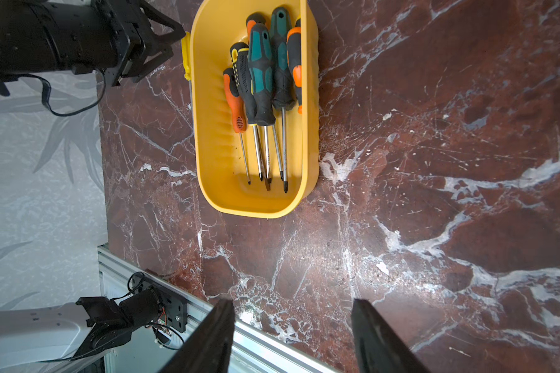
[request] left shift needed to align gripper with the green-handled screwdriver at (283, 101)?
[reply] Yes
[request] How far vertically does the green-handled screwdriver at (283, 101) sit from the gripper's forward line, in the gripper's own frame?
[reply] Up by 6.0 centimetres
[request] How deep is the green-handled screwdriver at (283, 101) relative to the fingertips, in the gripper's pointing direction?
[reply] 21.3 centimetres
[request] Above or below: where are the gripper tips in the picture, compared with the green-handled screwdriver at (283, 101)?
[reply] Below
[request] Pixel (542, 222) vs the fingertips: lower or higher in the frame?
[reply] Higher
